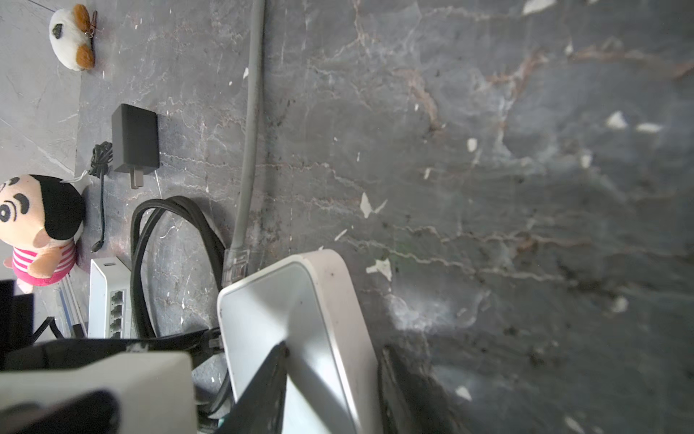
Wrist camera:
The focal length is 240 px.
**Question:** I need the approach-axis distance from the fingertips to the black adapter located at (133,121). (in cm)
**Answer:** 16.4 centimeters

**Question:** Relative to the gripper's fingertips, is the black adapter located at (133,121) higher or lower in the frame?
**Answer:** higher

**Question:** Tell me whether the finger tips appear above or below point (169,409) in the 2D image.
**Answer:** above

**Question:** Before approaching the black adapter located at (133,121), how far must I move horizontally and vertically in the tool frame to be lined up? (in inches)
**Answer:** left: 6.7 inches, up: 2.5 inches

